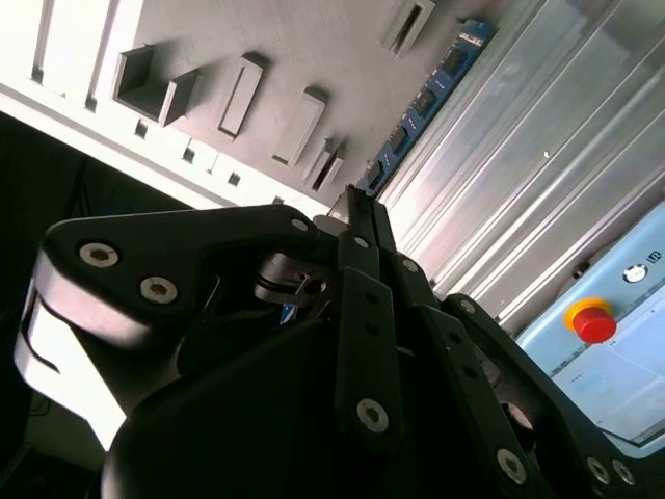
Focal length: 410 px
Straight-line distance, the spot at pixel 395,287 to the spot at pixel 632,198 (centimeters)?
approx. 30.2 cm
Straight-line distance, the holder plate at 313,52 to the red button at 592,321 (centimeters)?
approx. 29.1 cm
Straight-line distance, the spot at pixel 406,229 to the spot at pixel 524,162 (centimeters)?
approx. 10.4 cm
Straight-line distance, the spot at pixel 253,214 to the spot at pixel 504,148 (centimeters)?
approx. 25.9 cm
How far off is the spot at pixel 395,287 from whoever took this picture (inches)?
approx. 4.8 in
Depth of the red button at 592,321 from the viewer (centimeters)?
approx. 31.9 cm
